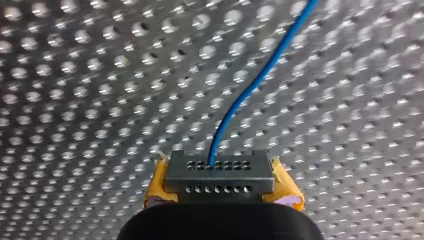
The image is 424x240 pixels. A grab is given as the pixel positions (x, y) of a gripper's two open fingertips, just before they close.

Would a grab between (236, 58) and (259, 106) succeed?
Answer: Yes

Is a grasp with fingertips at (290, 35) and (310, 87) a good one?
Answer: No

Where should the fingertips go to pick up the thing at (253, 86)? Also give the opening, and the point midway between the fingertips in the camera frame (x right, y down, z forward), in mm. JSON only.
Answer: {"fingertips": [[226, 105], [282, 56]], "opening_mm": 51, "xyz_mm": [27, -31, 204]}

